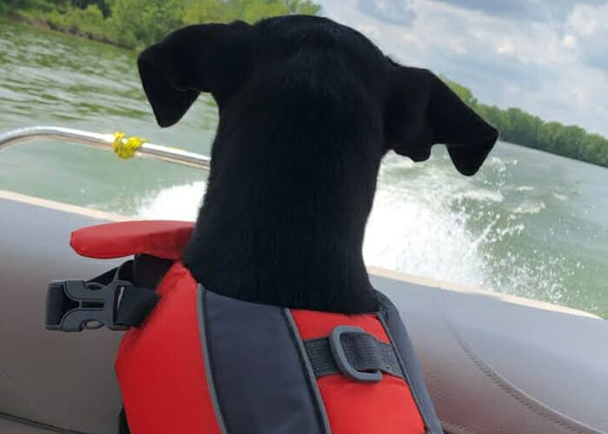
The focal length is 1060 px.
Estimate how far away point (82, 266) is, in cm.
81.2
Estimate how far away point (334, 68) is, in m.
0.635
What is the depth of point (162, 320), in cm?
61.9
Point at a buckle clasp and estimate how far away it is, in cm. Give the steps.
Position in the image: (83, 305)
Endpoints: (46, 310), (131, 285)
Size in pixels = sqrt((131 - 46)**2 + (310 - 285)**2) = 89 px
Actual size ~ 5.5 cm
Distance from the camera = focal length * actual size / size in pixels = 1060 * 5.5 / 89 = 65.5 cm
